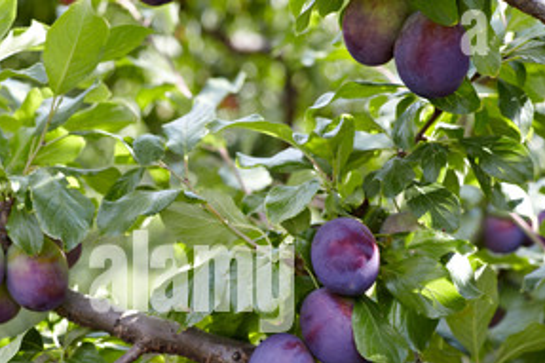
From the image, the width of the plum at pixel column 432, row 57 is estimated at 47 millimeters.
